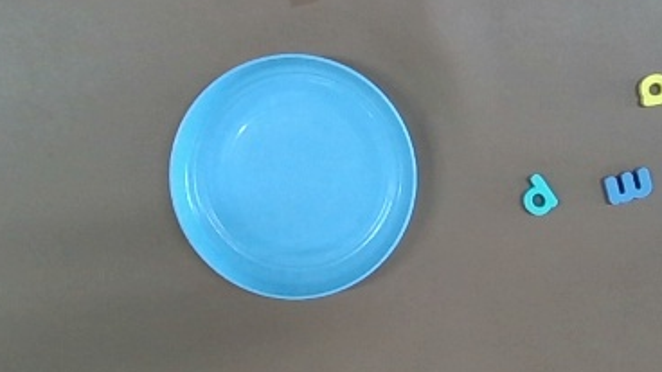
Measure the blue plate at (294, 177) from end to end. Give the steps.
True size ≈ 19.7 cm
Opposite edges: (169, 177), (416, 177)
Size in the image = 416 - 169 = 247 px
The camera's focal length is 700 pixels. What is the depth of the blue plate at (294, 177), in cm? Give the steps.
Depth = focal length * true size / size in the image = 700 * 19.7 / 247 = 55.8 cm
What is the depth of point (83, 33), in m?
0.571
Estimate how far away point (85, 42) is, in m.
0.572
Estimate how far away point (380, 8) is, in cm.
56.6
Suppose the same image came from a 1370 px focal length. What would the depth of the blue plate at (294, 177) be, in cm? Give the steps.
Depth = focal length * true size / size in the image = 1370 * 19.7 / 247 = 109.3 cm
